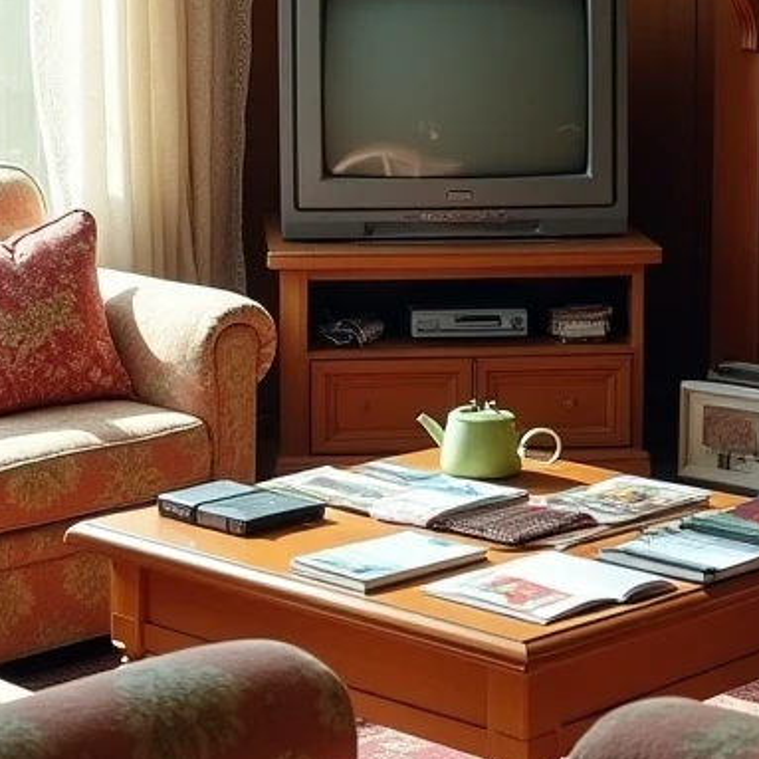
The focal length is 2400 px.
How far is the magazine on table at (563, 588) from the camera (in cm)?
315.2
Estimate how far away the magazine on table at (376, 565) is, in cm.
326.6
